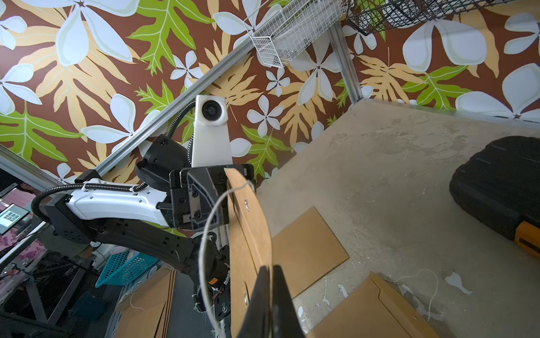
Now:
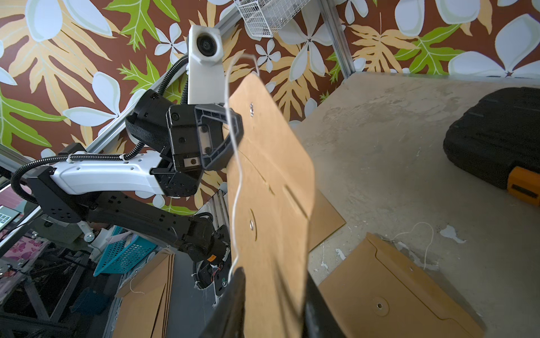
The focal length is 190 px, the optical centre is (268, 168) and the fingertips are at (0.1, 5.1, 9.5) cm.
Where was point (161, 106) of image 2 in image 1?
[170, 150]
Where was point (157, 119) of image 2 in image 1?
[166, 163]
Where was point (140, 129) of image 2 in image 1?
[148, 175]
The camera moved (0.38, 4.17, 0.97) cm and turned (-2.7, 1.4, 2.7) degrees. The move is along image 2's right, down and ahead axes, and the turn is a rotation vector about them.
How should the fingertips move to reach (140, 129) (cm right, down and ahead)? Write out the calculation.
Same point in image 1: (148, 175)
Lens distortion: small, but non-square pixels can throw off triangulation
Depth by eye ≈ 26.2 cm
Right of the camera ≈ -17.8 cm
Down from the camera ≈ -5.0 cm
From the fingertips = (right, down, depth) - fingertips = (-17.8, -5.0, 26.2) - (0.1, 5.1, 9.5) = (-17.9, -10.1, 16.7) cm
Would closing now pinch that exact spot? no
